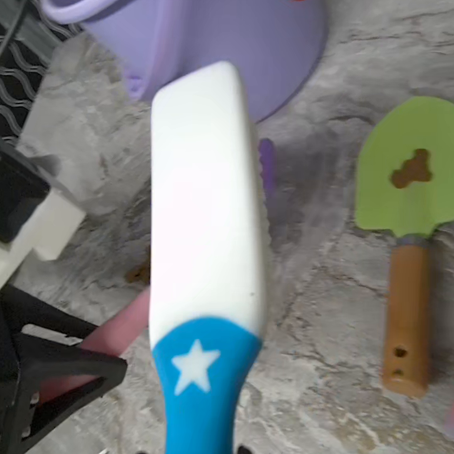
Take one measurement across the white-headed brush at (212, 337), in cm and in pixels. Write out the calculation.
Real span ≈ 2.9 cm
Edges: (149, 336), (261, 338)
Apparent span = √((261 - 149)² + (338 - 336)²) = 112 px
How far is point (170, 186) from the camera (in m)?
0.121
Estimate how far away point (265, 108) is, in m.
0.359
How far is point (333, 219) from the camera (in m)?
0.299
